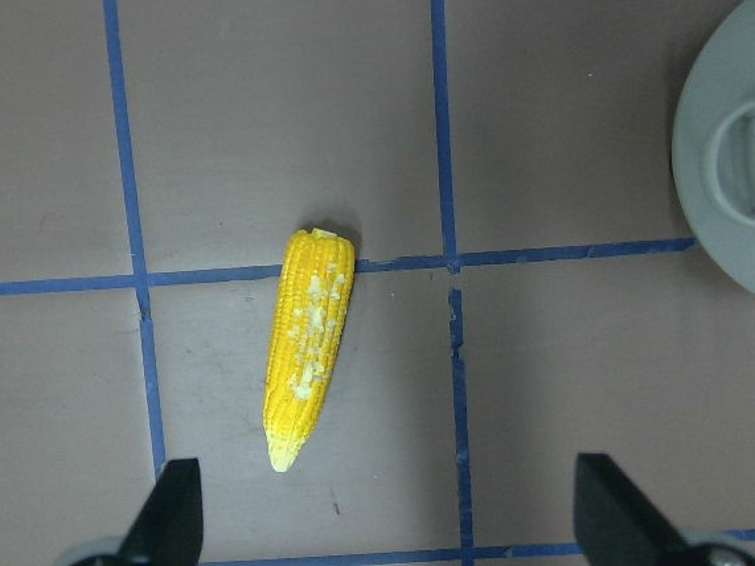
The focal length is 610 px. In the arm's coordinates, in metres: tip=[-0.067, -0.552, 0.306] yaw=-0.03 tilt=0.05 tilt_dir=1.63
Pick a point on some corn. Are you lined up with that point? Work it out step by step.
Corn: at (319, 267)
Going straight down, the gripper lands at: (357, 300)
Offset right in the image ≈ -0.026 m
Offset up in the image ≈ 0.030 m
Image right, in the arm's axes = (cos(yaw), sin(yaw)) = (cos(-0.03), sin(-0.03)) = (1.000, -0.030)
Image up, in the arm's axes = (-sin(yaw), cos(yaw)) = (0.030, 1.000)
Move = offset right · image right + offset up · image up = -0.026 · (1.000, -0.030) + 0.030 · (0.030, 1.000) = (-0.025, 0.031) m
Goal = tip + move = (-0.067, -0.552) + (-0.025, 0.031) = (-0.092, -0.521) m
Distance to move = √((-0.025)² + 0.031²) = 0.040 m
Lined up (within 0.02 m)? 0.040 ≥ 0.02, so no
